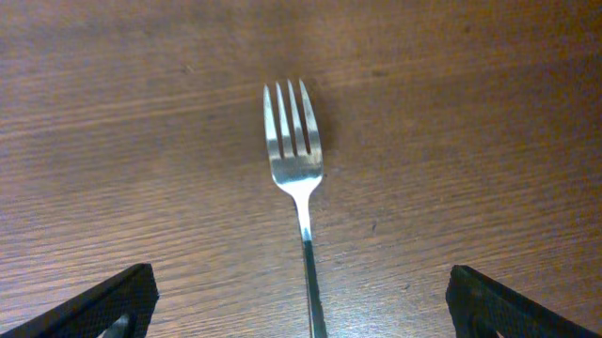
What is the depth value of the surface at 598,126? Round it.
~18 centimeters
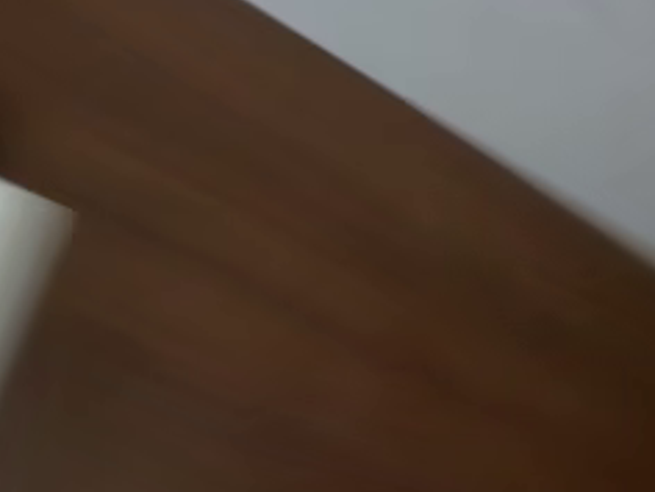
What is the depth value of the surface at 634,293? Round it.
~45 centimeters
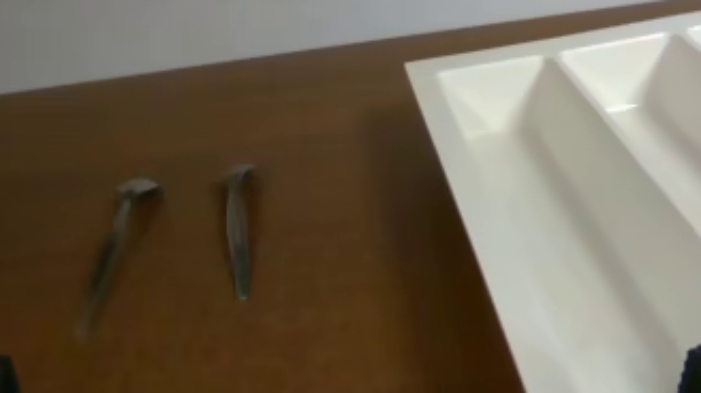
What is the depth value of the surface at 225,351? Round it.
~34 centimeters
